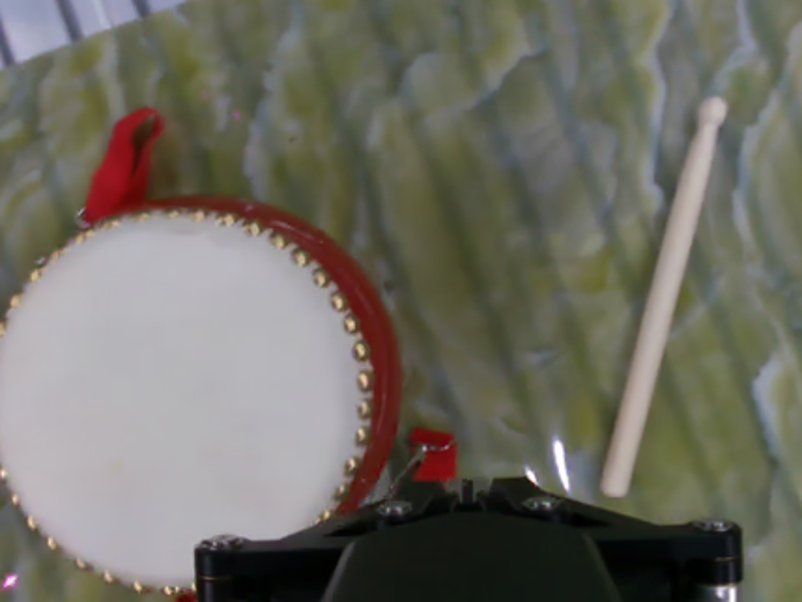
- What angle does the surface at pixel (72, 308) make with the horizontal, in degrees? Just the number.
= 4
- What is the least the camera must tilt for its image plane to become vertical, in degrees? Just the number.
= 85
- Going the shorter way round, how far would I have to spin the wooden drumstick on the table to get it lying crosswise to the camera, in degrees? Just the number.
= 76
